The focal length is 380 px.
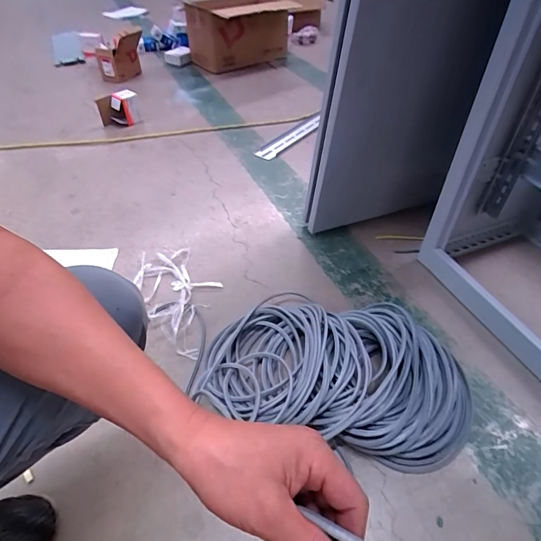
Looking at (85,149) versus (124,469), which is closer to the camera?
(124,469)

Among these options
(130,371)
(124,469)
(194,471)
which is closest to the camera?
(194,471)

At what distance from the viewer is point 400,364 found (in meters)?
0.696

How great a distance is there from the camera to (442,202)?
0.881m

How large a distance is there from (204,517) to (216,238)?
0.659 meters

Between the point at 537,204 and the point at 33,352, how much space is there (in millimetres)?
1149

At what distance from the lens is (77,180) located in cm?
124.4

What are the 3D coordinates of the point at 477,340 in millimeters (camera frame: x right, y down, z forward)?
(436, 147, 809)

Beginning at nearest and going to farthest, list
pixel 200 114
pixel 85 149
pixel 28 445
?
1. pixel 28 445
2. pixel 85 149
3. pixel 200 114

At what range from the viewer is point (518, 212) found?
101.8 cm

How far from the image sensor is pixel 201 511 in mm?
588

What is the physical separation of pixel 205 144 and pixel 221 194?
34.8cm

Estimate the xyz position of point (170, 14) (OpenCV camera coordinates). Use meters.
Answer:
(-0.610, -1.559, 2.338)

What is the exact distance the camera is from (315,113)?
1.488 metres

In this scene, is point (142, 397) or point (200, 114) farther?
point (200, 114)

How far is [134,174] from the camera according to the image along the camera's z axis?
1247 millimetres

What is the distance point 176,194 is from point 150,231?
0.542ft

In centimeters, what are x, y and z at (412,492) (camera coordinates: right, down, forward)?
(22.2, 34.6, 59.8)

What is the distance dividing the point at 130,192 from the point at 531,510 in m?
1.198

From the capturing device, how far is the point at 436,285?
87.5 centimetres

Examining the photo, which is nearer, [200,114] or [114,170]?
[114,170]

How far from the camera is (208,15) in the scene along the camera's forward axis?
1637 mm

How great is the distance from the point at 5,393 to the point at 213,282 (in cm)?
59.1
